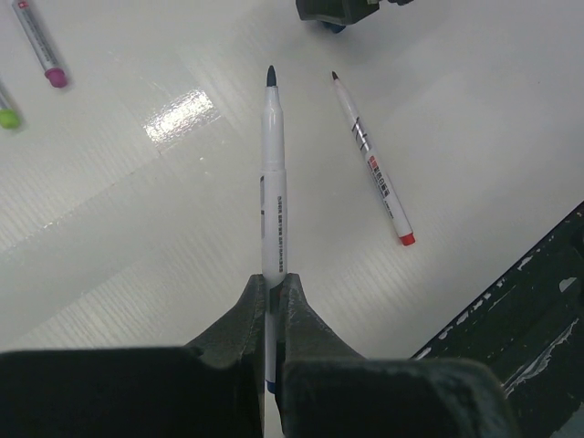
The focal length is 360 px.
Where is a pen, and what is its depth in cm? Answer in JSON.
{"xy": [390, 200], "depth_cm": 24.9}
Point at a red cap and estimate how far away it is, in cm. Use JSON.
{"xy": [406, 239], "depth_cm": 24.9}
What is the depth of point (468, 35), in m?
0.283
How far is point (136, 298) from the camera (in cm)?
21.9
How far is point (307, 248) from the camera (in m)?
0.242
